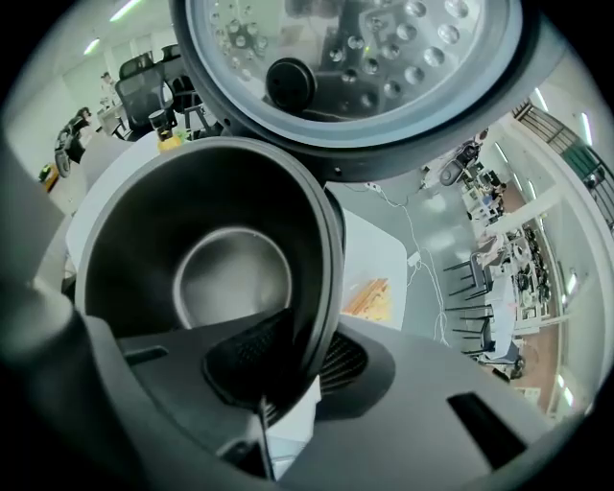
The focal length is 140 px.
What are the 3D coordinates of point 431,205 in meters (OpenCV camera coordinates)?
(2.123, -0.618, 1.957)

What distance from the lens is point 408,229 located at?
1547 mm

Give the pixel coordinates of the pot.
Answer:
(230, 273)

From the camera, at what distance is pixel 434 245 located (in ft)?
5.230

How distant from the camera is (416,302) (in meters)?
1.220

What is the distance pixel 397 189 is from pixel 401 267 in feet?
6.374

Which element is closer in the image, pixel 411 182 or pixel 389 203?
pixel 389 203

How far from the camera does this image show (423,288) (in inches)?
51.29

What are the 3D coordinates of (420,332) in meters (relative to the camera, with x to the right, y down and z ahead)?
(1.188, 0.927, 1.117)

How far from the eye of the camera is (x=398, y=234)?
1472 millimetres

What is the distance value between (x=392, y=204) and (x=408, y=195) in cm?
51.8

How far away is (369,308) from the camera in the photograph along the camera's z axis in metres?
0.251

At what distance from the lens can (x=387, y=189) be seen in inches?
68.07

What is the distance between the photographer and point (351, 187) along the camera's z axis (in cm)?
156.5

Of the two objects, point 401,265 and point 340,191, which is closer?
point 401,265

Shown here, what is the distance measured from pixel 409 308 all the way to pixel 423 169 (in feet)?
9.801

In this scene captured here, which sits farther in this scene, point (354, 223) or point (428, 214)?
point (428, 214)

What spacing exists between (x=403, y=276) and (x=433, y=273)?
1665 mm
